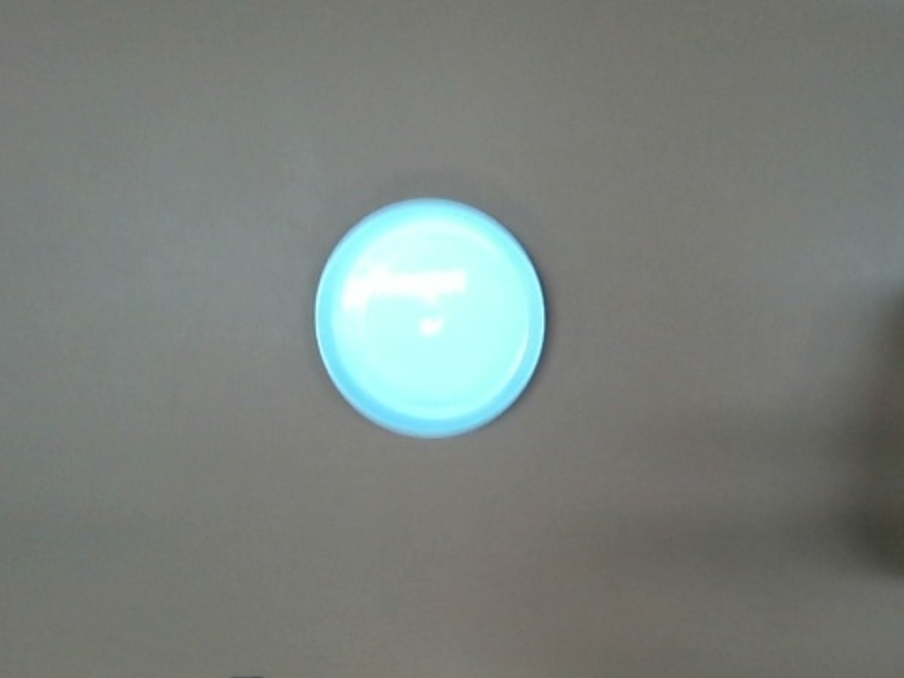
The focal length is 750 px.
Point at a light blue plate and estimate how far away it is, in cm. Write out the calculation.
Location: (431, 299)
Endpoints: (430, 200), (430, 435)
Apparent size = 435 − 200 = 235 px
Real size ≈ 18.8 cm
Depth = focal length × real size ÷ apparent size = 750 × 18.8 ÷ 235 = 60.0 cm
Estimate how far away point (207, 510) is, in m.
0.639
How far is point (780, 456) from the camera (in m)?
0.626
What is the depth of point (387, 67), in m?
0.587
